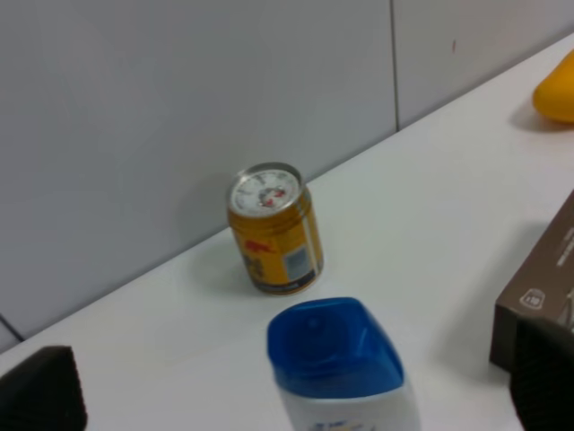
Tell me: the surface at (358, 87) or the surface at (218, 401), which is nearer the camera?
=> The surface at (218, 401).
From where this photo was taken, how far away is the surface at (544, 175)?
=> ~49.3 cm.
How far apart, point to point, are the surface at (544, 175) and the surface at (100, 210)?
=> ~38.7 cm.
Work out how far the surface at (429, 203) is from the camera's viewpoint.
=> ~49.2 cm.
